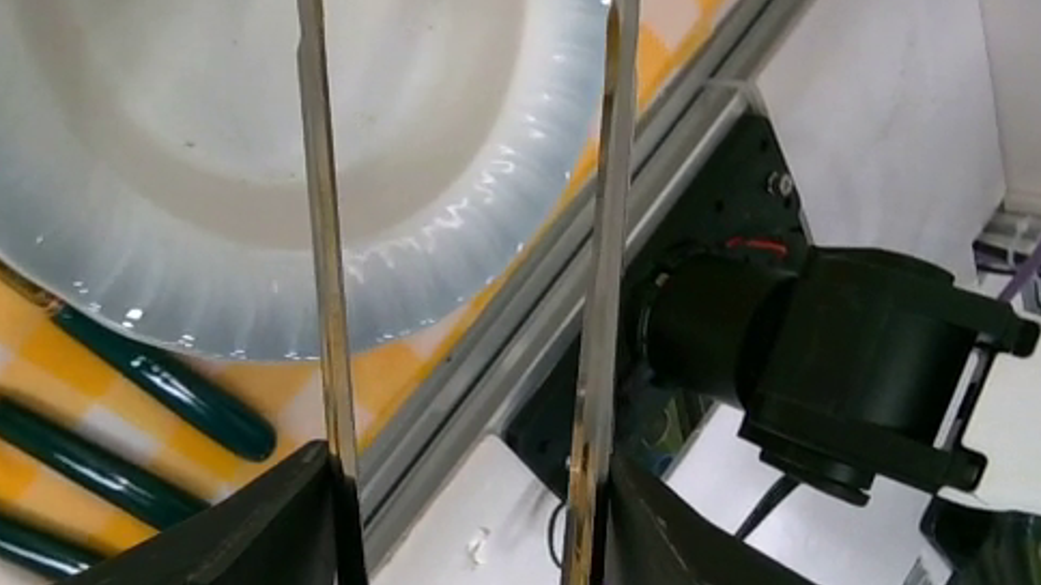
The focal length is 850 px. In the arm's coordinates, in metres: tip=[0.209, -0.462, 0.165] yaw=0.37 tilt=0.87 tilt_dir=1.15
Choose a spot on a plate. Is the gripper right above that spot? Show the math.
Plate: at (67, 16)
Where the gripper would land: (227, 335)
Offset right in the picture ≈ -0.024 m
Offset up in the picture ≈ 0.079 m
Picture right, in the arm's axes = (cos(yaw), sin(yaw)) = (cos(0.37), sin(0.37)) = (0.932, 0.362)
Picture up, in the arm's axes = (-sin(yaw), cos(yaw)) = (-0.362, 0.932)
Move = offset right * picture right + offset up * picture up = -0.024 * (0.932, 0.362) + 0.079 * (-0.362, 0.932) = (-0.051, 0.065) m
Target = tip + move = (0.209, -0.462) + (-0.051, 0.065) = (0.158, -0.397) m
Length of the move = sqrt((-0.051)^2 + 0.065^2) = 0.083 m
Lined up (within 0.02 m)? 0.083 >= 0.02, so no
